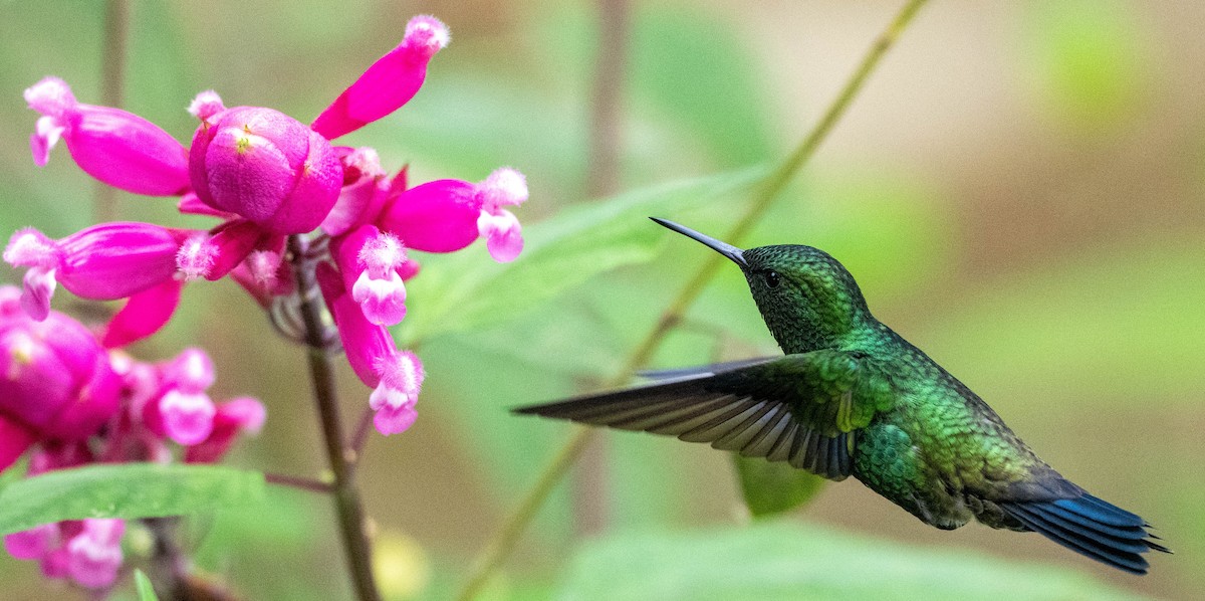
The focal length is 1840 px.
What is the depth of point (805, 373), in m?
0.228
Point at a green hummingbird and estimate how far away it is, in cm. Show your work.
Position in the image: (863, 415)
Edge pixels: (516, 410), (1167, 551)
Size in the image = sqrt((1167 - 516)^2 + (551 - 410)^2) = 666 px
Real size: about 8.4 cm
Depth = focal length * real size / size in the image = 1840 * 8.4 / 666 = 23.2 cm
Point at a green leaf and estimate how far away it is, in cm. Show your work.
Position in the image: (553, 258)
Edge pixels: (402, 328), (759, 168)
Size in the image = sqrt((759 - 402)^2 + (328 - 168)^2) = 391 px
Real size: about 5.8 cm
Depth = focal length * real size / size in the image = 1840 * 5.8 / 391 = 27.3 cm
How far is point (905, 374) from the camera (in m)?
0.238
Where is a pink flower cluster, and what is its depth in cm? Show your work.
Position in the image: (267, 211)
Edge pixels: (22, 229), (517, 222)
Size in the image = sqrt((517 - 22)^2 + (229 - 222)^2) = 495 px
Real size: about 6.2 cm
Depth = focal length * real size / size in the image = 1840 * 6.2 / 495 = 23.0 cm
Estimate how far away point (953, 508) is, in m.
0.236
